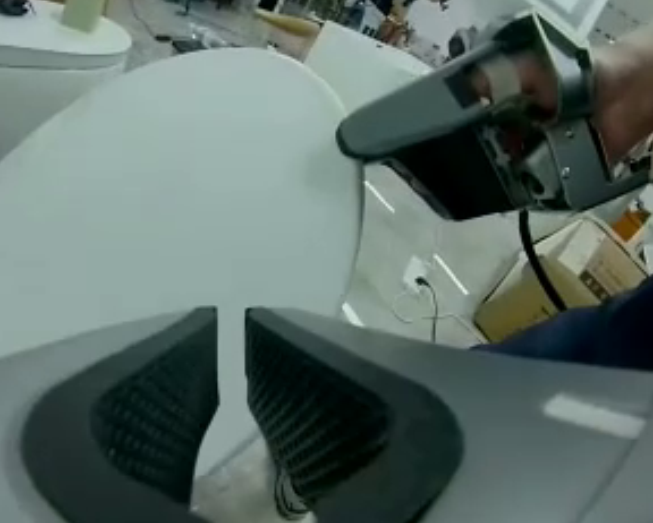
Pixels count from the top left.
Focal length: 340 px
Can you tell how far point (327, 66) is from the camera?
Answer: I'd estimate 235.7 centimeters.
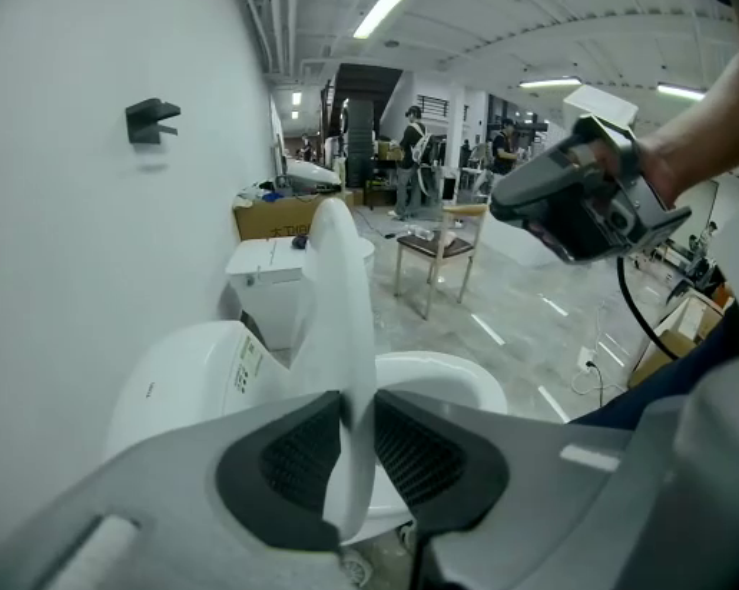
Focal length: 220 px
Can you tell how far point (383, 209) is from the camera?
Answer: I'd estimate 381.1 centimeters.
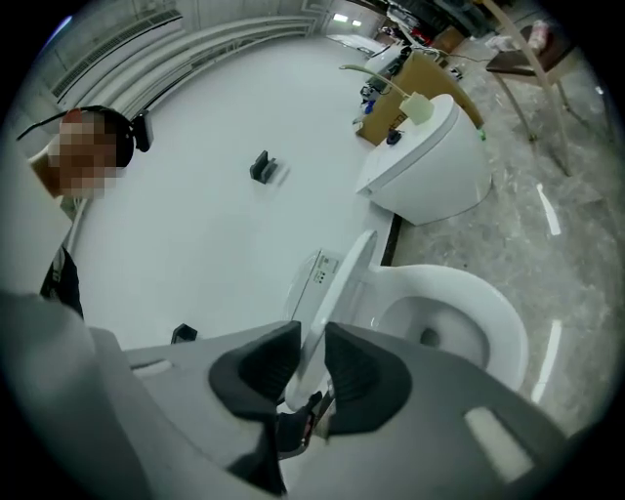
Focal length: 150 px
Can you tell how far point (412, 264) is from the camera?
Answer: I'd estimate 83.4 centimeters.
